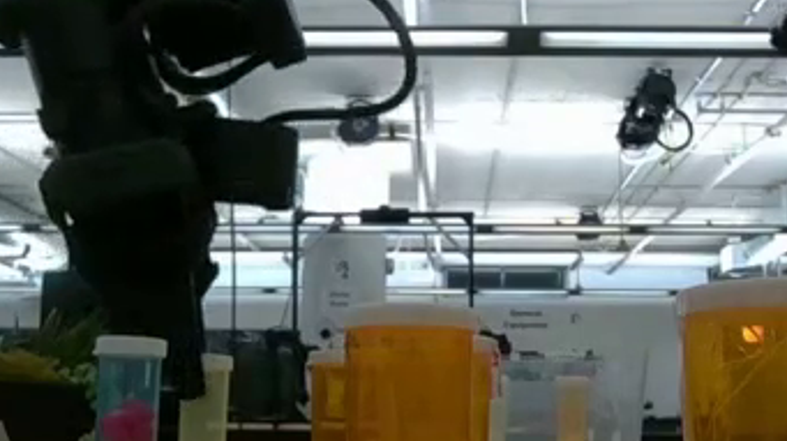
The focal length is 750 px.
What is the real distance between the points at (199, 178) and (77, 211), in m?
0.045
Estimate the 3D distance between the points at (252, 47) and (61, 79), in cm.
8.9
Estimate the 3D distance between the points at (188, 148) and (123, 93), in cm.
8.8
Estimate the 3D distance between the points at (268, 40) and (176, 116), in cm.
6.0
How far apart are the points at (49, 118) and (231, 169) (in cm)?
8.2
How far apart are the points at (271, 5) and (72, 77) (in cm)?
9.6
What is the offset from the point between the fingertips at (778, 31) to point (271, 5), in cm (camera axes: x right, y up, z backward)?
-28.4, -2.8, 9.8
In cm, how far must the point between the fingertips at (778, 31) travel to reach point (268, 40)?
30.2
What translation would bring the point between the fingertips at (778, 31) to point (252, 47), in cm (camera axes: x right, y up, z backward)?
-29.7, -4.0, 8.0
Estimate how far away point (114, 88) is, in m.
0.347
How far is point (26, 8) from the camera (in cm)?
34.8
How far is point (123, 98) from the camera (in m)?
0.348
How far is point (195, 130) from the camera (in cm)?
35.9
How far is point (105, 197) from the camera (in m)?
0.279
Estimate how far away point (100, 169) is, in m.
0.279
